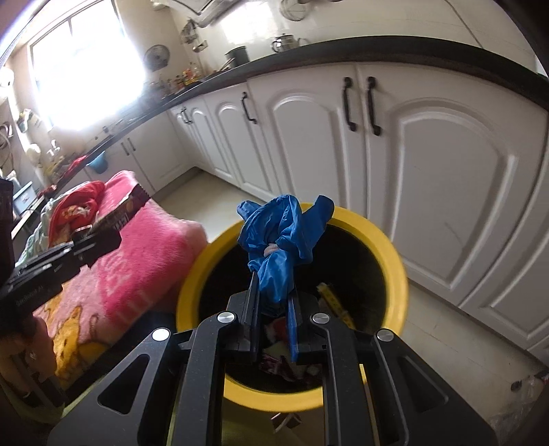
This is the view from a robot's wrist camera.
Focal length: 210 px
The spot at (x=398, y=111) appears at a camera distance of 30.4 centimeters.
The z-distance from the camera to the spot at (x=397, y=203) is 44.8 centimeters.
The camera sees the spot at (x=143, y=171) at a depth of 147.2 centimeters.
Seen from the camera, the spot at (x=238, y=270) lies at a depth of 32.5 centimeters.
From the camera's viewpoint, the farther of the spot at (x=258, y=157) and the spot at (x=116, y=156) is the spot at (x=116, y=156).
